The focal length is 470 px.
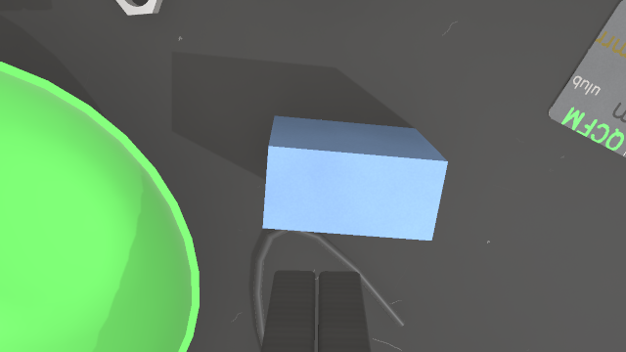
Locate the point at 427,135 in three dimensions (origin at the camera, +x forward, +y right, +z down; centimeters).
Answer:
(20.7, 5.0, -1.8)

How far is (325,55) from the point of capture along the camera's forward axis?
0.636 ft

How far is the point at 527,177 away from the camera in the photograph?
8.47 inches

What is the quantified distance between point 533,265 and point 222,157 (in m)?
0.16

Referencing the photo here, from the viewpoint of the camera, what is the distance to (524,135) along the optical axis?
0.21 metres

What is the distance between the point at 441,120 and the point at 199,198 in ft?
0.37

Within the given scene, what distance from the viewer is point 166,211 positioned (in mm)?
184

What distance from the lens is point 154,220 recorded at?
19.9 cm

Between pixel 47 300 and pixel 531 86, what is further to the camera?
pixel 47 300

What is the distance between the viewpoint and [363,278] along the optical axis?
0.23 meters

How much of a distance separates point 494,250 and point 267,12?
0.15 metres

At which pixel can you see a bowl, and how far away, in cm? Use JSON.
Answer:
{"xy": [85, 233], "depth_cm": 21.3}

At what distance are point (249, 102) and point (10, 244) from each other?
127mm

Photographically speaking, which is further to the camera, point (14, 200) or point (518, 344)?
point (518, 344)

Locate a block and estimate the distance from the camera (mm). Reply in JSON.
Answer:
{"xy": [352, 179], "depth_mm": 162}

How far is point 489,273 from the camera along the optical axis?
231mm

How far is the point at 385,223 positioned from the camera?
0.17 meters

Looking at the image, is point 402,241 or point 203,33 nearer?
point 203,33

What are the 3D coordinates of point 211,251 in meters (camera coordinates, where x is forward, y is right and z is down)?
(0.222, -0.048, 0.036)
